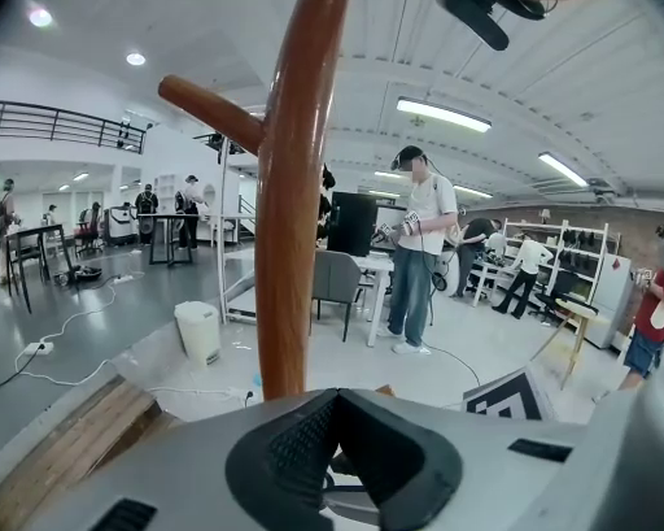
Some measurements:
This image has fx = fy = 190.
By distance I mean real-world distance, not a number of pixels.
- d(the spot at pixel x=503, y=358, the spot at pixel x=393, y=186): 15 feet
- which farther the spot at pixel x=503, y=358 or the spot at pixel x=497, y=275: the spot at pixel x=497, y=275
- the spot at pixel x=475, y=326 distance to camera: 7 feet
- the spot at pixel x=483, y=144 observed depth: 9 feet
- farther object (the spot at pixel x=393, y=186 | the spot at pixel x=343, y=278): the spot at pixel x=393, y=186
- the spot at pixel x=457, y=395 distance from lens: 3 feet
